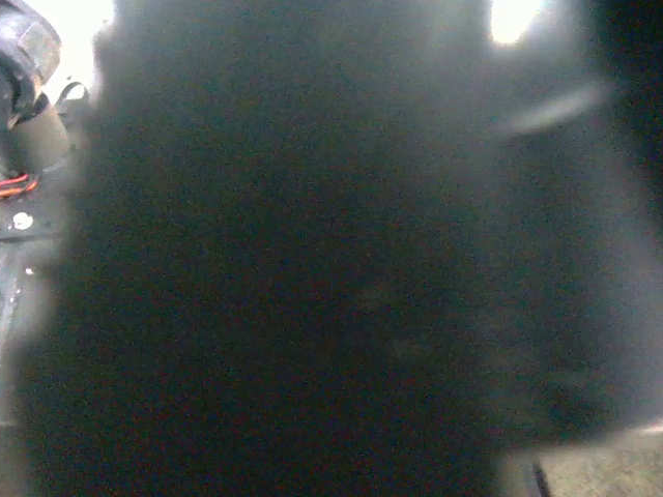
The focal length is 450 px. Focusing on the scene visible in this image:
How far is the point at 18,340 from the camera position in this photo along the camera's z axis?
328mm

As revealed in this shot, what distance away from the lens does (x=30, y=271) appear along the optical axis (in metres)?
0.365

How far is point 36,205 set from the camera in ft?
1.321

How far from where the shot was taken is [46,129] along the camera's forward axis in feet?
1.333

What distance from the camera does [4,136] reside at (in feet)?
1.277

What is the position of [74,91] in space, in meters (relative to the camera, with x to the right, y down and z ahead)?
(-0.281, -0.171, 0.496)

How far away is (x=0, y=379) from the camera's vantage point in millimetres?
308

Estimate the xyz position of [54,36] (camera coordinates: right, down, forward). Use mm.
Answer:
(-231, -177, 379)

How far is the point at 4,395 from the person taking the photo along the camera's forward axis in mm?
302

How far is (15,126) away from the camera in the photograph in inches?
15.14

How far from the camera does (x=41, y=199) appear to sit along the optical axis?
40.8 centimetres

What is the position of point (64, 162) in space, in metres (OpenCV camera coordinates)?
(-0.255, -0.083, 0.434)
